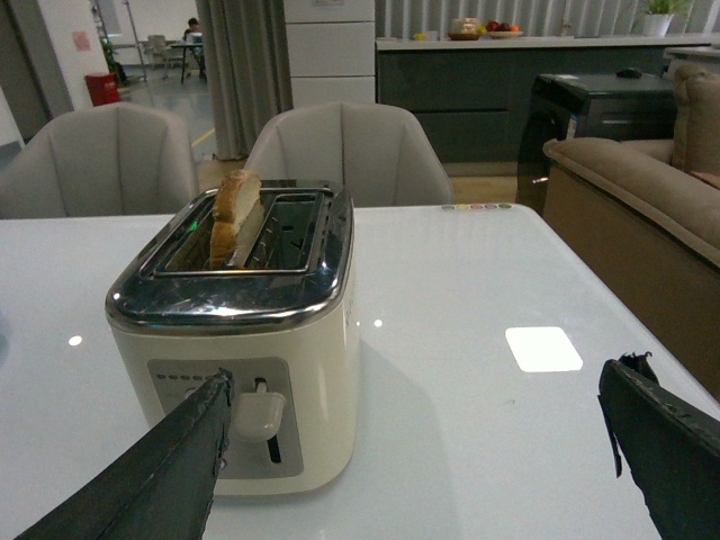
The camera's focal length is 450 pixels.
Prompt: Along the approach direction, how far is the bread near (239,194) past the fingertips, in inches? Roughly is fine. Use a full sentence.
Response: Only counting the approach direction, the bread near (239,194) is forward of the fingertip plane by 10 in.

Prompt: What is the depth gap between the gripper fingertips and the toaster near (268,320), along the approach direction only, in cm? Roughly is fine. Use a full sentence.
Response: In the gripper's forward direction, the gap from the tips to the toaster near (268,320) measures 13 cm.

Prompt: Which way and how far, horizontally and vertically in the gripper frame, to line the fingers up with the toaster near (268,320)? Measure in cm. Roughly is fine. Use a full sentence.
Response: The alignment correction needed for the toaster near (268,320) in the gripper's frame is 6 cm to the left and 8 cm down.

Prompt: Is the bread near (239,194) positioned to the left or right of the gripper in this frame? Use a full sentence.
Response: To line up with the bread near (239,194), the gripper must shift left.

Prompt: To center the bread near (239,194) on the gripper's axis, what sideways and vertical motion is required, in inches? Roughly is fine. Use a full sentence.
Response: Aligning the claw with the bread near (239,194) in the gripper frame takes 4 in to the left and 2 in down.

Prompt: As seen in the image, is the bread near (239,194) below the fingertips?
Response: No.

